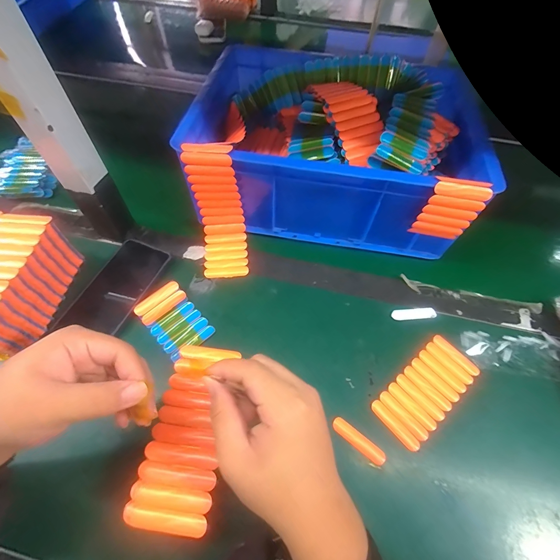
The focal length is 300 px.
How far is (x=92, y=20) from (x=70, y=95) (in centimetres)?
61.9

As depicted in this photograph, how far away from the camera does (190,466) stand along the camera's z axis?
0.888ft

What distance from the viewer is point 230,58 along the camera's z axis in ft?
1.664

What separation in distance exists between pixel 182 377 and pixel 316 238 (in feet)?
0.932

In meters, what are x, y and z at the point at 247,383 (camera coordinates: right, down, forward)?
(-0.023, 0.071, 0.209)

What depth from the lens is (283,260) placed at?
1.498 ft

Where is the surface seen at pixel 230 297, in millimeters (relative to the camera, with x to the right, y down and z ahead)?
(-69, 25, 423)

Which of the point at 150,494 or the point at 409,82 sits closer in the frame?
the point at 150,494

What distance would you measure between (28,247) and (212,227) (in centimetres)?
22.5

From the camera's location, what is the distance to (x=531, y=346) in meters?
0.393

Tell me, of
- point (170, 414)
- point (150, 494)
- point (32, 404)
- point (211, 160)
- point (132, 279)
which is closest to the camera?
point (32, 404)

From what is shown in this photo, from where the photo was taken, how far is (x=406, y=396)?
1.173 feet

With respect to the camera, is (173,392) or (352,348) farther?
(352,348)

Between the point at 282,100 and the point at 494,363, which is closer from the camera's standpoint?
the point at 494,363

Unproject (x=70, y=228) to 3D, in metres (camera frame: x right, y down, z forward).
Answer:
(-0.335, -0.083, 0.486)

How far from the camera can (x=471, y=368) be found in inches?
14.85

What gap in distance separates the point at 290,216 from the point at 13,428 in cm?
37.5

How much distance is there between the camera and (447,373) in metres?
0.374

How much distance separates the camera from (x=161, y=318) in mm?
403

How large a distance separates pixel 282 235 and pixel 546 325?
38.4cm

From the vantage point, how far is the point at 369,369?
0.375m

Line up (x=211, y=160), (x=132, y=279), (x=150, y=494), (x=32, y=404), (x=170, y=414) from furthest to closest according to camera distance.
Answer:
1. (x=132, y=279)
2. (x=211, y=160)
3. (x=170, y=414)
4. (x=150, y=494)
5. (x=32, y=404)

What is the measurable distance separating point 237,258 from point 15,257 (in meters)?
0.262
